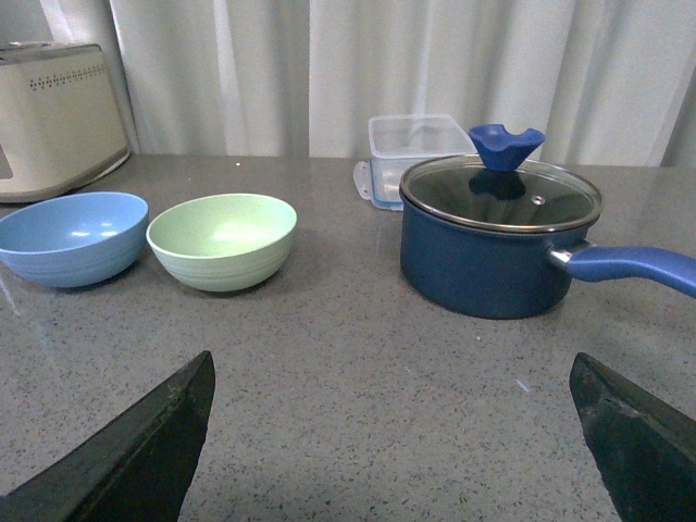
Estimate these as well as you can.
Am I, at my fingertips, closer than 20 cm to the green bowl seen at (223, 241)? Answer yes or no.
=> No.
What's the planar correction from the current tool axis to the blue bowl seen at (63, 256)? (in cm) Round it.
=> The in-plane displacement from the gripper axis to the blue bowl seen at (63, 256) amounts to 24 cm left and 10 cm down.
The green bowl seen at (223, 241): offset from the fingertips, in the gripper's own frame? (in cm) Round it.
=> You'd move 14 cm left, 13 cm down and 32 cm forward.
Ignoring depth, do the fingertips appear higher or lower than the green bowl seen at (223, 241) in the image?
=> In the image, the fingertips appear lower than the green bowl seen at (223, 241).
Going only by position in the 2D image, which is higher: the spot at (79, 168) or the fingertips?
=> The spot at (79, 168) is higher in the 2D image.
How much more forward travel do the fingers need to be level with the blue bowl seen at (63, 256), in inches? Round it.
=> 9 in more.
